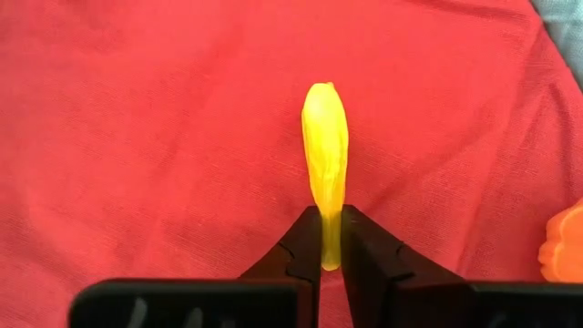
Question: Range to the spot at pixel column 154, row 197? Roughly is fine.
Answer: 11 cm

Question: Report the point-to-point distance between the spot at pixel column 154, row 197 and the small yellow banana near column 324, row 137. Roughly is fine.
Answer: 7 cm

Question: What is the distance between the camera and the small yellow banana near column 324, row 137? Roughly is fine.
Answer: 10 cm

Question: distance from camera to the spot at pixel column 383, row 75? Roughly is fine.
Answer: 12 cm

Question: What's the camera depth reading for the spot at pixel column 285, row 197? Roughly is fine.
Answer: 11 cm

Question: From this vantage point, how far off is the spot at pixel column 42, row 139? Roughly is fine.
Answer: 12 cm

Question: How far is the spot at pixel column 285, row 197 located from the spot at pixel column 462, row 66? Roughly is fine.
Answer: 9 cm

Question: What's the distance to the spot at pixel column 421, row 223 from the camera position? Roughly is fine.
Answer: 10 cm

